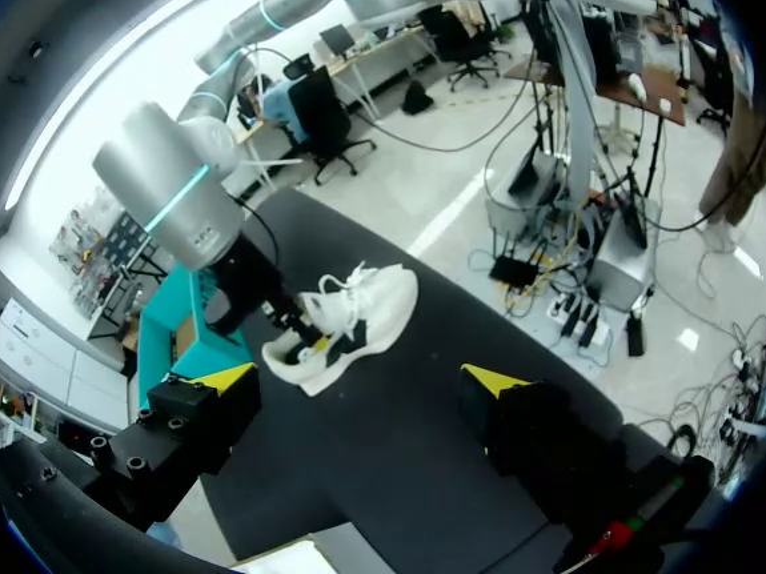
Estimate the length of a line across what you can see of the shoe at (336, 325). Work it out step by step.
True size ≈ 27.8 cm
Endpoints: (269, 368), (415, 275)
Apparent size = √((415 − 269)² + (368 − 275)²) = 173 px
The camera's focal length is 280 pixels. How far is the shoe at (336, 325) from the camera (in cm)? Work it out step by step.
Distance = focal length × true size / apparent size = 280 × 27.8 / 173 = 45.0 cm
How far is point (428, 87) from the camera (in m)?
2.948
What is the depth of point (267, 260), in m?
0.322
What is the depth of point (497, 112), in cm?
201.5
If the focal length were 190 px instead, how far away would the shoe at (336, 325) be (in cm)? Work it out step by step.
Distance = focal length × true size / apparent size = 190 × 27.8 / 173 = 30.5 cm
